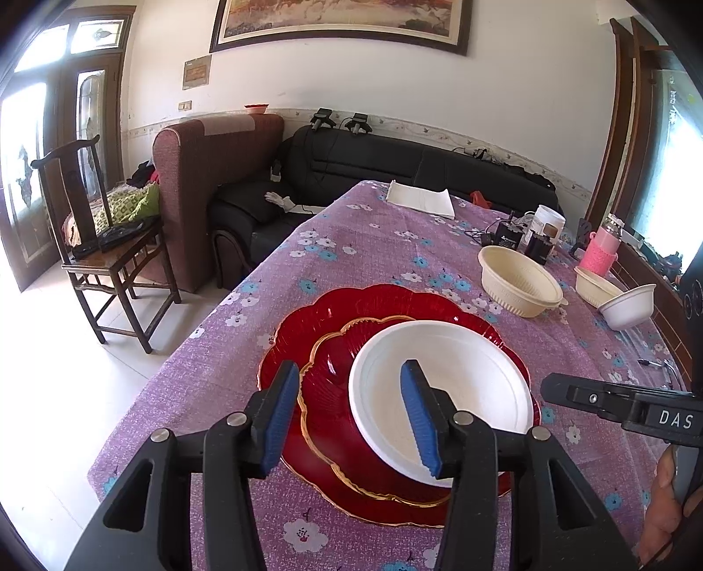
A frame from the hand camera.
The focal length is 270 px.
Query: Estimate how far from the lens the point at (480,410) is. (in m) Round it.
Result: Depth: 0.17 meters.
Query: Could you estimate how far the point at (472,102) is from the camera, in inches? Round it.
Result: The camera is 51 inches from the point at (472,102).
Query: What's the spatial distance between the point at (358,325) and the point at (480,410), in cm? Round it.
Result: Approximately 12 centimeters.
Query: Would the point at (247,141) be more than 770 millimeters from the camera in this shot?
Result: yes
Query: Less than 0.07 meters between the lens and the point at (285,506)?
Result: no
